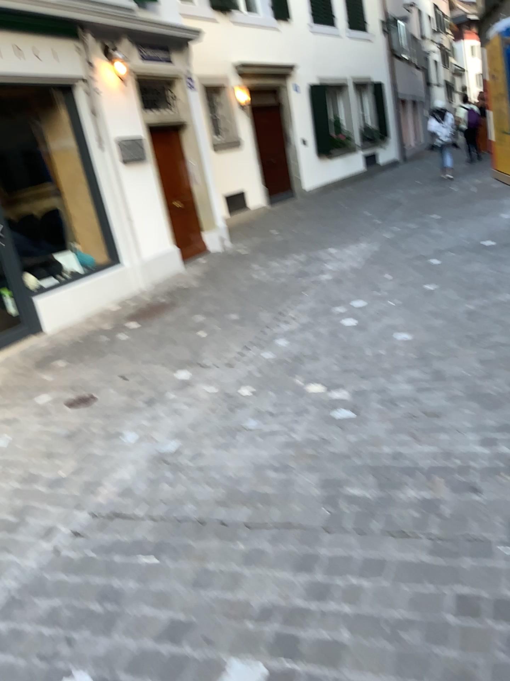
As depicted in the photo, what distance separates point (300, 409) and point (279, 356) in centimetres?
94

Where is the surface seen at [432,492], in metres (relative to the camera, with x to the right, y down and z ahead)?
(0.65, 0.58, 2.06)

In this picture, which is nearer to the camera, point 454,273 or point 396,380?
point 396,380

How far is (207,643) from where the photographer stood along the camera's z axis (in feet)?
5.36

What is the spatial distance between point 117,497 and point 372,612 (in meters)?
1.38

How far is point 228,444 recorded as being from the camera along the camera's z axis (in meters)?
2.84

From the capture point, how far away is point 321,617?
5.35 ft

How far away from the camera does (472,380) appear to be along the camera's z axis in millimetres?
2863

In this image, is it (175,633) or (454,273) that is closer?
(175,633)

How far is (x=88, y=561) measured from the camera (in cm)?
218

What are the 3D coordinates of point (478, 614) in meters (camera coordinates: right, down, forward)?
(0.60, 0.75, 1.51)

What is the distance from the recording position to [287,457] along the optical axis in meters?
2.57

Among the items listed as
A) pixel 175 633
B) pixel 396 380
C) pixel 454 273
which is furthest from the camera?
pixel 454 273

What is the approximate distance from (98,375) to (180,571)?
2610mm

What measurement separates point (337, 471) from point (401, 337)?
1.58 metres

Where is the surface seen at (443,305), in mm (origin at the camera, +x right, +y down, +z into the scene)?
(1372, -196, 4105)

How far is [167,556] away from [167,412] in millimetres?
1392

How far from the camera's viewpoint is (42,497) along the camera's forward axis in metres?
2.74

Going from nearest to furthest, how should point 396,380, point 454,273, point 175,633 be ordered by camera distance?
1. point 175,633
2. point 396,380
3. point 454,273

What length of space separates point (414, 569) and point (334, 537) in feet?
1.04

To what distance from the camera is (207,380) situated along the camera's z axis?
381cm

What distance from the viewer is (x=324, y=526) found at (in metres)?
2.03
